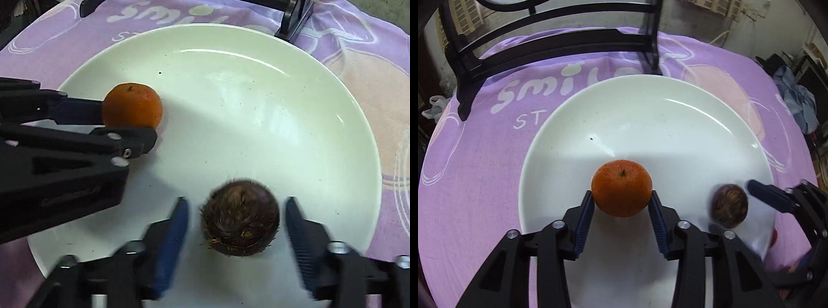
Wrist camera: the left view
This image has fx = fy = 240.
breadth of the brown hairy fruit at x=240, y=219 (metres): 0.040
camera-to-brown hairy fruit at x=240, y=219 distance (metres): 0.107
